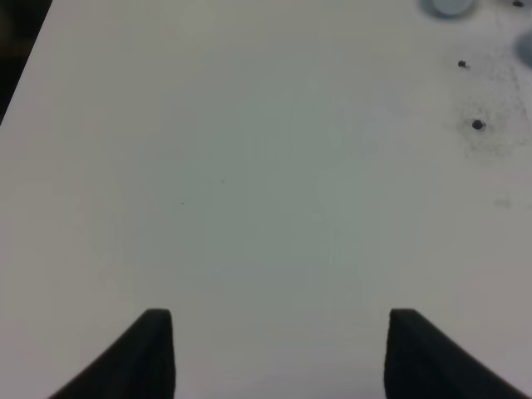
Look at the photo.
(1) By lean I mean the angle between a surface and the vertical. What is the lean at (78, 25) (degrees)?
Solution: 90 degrees
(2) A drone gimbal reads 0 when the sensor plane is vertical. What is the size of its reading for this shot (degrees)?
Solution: 56 degrees
